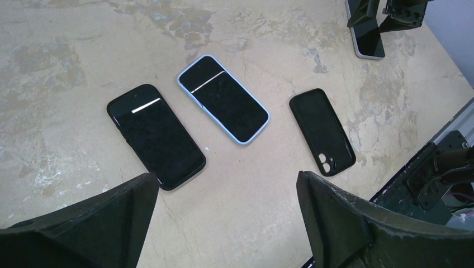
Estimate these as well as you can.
Q1. Estimate the straight-line distance from the gripper tips to the light blue case @ [216, 120].
a) 104 mm
b) 229 mm
c) 502 mm
d) 47 mm
A1. b

Q2. Do we move right or left to line up with the black phone @ [155, 134]?
a) left
b) right
A2. a

Q3. left or right of the jaws: the blue-edged phone @ [218, 92]
a) left
b) right
A3. a

Q4. remaining fingertip advance to the blue-edged phone @ [218, 92]?
a) 226 mm
b) 140 mm
A4. a

Q5. Looking down the gripper's axis, how far ahead of the tips is the black phone @ [155, 134]?
a) 314 mm
b) 150 mm
A5. b

